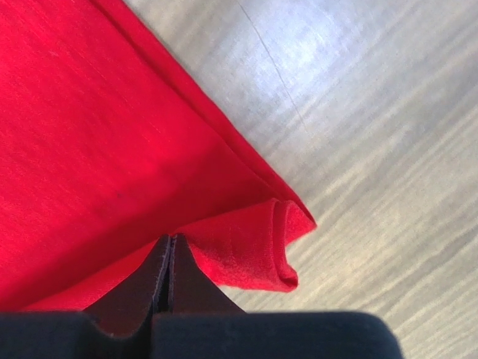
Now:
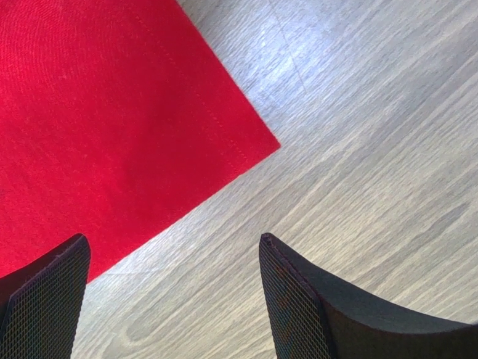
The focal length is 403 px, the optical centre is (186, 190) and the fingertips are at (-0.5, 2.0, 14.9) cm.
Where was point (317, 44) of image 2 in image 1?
[315, 82]
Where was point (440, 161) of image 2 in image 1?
[449, 186]
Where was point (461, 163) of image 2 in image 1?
[471, 187]
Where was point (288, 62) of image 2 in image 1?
[287, 102]
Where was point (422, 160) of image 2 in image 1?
[431, 186]
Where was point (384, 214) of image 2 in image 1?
[394, 240]
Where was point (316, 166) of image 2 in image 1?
[322, 199]
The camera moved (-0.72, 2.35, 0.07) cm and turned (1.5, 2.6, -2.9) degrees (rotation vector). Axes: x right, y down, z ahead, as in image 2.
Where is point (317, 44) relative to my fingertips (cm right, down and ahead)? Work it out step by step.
Same point in image 1: (315, 82)
Lens distortion: small
With the camera's turn undone = (315, 82) rotated by (-1.5, -2.6, 2.9) degrees = (299, 101)
Shift in y = 101 - 44 = 57 px
Pixels from centre = 101 - 190 = -89 px
Depth = (focal length * move down - pixels from centre * move ahead) / shift = (403 * 2.35 - (-89) * 0.07) / 57 = (947.05 - (-6.23)) / 57 = 953.28 / 57 = 16.7 cm
Right of the camera = (x - centre x) * depth / focal length = (317 - 186) * 16.7 / 403 = 5.4 cm
Down from the camera = (y - centre y) * depth / focal length = (44 - 190) * 16.7 / 403 = -6.1 cm
From the fingertips = (right, down, depth) - fingertips = (5.4, -6.1, 16.7) - (-0.5, 2.0, 14.9) = (5.9, -8.1, 1.8) cm
Between the fingers? no
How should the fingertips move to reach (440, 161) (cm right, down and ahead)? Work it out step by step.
Same point in image 1: (449, 186)
Lens distortion: small
With the camera's turn undone = (449, 186) rotated by (-1.5, -2.6, 2.9) degrees = (423, 209)
Shift in y = 209 - 161 = 48 px
Pixels from centre = 209 - 190 = 19 px
Depth = (focal length * move down - pixels from centre * move ahead) / shift = (403 * 2.35 - 19 * 0.07) / 48 = (947.05 - 1.33) / 48 = 945.72 / 48 = 19.7 cm
Right of the camera = (x - centre x) * depth / focal length = (440 - 186) * 19.7 / 403 = 12.4 cm
Down from the camera = (y - centre y) * depth / focal length = (161 - 190) * 19.7 / 403 = -1.4 cm
From the fingertips = (right, down, depth) - fingertips = (12.4, -1.4, 19.7) - (-0.5, 2.0, 14.9) = (12.9, -3.4, 4.8) cm
Between the fingers? no
